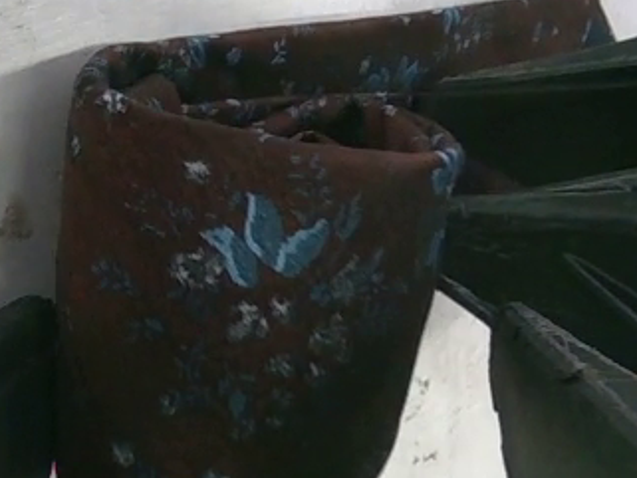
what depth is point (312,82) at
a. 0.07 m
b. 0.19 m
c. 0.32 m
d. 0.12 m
b
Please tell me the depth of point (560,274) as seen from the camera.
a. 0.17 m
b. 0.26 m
a
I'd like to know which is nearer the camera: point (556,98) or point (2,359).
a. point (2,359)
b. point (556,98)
a
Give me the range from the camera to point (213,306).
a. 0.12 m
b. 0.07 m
a
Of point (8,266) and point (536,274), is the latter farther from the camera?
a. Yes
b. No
a
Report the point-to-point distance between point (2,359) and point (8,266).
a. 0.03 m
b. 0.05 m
a
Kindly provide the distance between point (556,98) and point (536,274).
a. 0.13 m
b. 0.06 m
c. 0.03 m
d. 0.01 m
b
